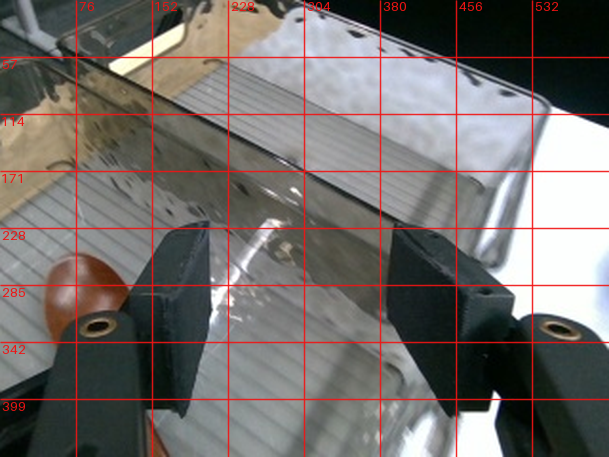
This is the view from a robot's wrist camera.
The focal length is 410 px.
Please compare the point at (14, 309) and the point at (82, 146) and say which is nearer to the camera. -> The point at (14, 309).
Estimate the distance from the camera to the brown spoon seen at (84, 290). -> 19.3 cm.
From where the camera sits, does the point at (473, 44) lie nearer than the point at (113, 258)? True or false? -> False.
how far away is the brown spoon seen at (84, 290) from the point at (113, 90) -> 10.8 cm.
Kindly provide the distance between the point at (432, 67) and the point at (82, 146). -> 23.7 cm.
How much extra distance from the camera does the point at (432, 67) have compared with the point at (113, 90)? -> 7.2 cm.
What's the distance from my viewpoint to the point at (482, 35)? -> 59.9 cm.
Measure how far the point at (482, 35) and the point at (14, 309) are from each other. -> 64.3 cm.
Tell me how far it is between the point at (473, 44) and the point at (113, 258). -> 58.8 cm.
